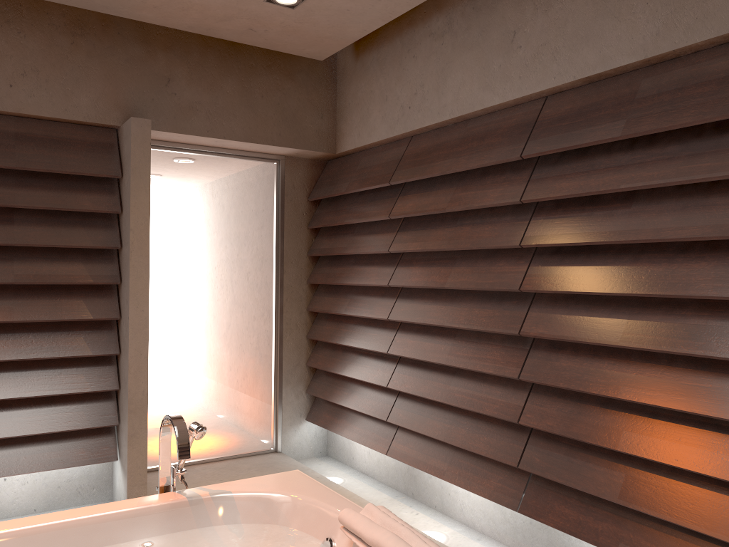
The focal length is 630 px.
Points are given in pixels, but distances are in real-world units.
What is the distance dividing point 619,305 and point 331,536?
4.43 feet

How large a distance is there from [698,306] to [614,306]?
32 centimetres

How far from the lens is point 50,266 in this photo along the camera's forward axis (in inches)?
127

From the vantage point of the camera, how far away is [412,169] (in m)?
3.39

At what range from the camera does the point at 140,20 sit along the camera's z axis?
325 centimetres

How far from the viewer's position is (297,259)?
4315 mm

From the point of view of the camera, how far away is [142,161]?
3270 millimetres

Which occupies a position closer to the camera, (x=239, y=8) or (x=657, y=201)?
(x=657, y=201)

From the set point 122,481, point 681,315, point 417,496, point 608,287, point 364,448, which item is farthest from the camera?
point 364,448

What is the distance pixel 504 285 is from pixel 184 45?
2.31 meters

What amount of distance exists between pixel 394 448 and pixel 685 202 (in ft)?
6.67

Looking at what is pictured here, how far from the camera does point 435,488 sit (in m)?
3.44

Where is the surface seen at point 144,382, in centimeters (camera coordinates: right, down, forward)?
(-114, 56, 328)

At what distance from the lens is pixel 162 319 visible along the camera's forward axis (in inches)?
152

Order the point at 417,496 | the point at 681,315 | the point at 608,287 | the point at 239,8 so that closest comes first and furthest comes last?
the point at 681,315
the point at 608,287
the point at 239,8
the point at 417,496

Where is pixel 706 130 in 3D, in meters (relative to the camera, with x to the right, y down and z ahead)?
(1.15, -0.48, 2.12)

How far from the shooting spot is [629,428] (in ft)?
7.53

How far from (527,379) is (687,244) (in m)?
0.84

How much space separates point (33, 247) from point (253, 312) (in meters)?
1.40

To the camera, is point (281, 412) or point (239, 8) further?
point (281, 412)

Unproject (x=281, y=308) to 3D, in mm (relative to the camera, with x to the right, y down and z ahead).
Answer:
(-559, 233, 4254)

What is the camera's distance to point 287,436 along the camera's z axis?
4.28 metres

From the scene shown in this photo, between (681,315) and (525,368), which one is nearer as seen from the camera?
(681,315)
